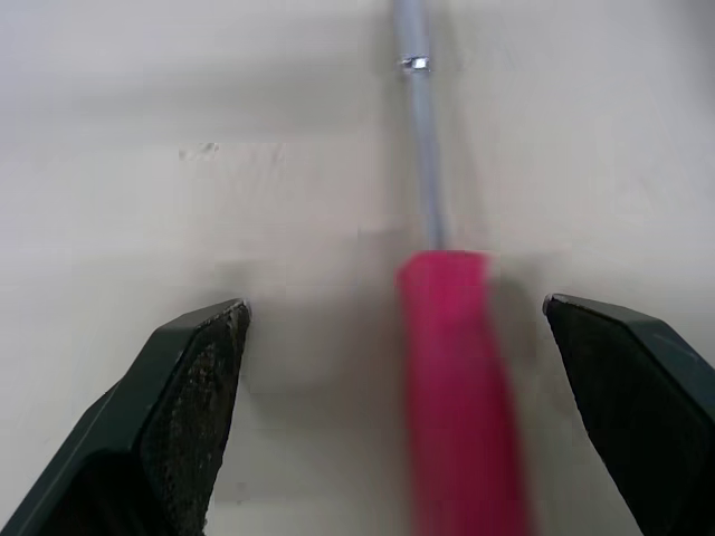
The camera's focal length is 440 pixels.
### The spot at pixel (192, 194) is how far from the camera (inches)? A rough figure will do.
Around 5 inches

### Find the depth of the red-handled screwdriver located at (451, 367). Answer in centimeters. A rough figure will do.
Around 9 centimeters

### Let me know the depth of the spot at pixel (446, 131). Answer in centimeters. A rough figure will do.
Around 12 centimeters

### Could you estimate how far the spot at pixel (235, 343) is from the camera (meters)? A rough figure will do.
Around 0.09 meters

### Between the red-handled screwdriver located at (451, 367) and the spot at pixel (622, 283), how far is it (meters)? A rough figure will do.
Around 0.05 meters

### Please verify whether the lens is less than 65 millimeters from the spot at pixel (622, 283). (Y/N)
N

